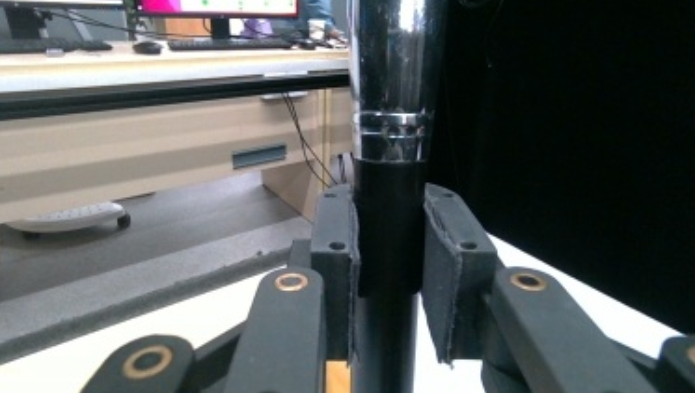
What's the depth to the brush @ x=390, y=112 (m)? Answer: I'd estimate 0.089 meters.
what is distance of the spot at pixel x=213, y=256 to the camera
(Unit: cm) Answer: 157.5 centimeters from the camera.
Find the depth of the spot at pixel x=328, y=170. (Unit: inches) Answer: 67.1 inches.
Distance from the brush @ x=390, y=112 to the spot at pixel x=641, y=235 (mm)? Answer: About 1269 millimeters apart.
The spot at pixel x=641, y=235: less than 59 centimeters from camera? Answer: No
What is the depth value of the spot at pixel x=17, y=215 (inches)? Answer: It's roughly 44.0 inches from the lens.
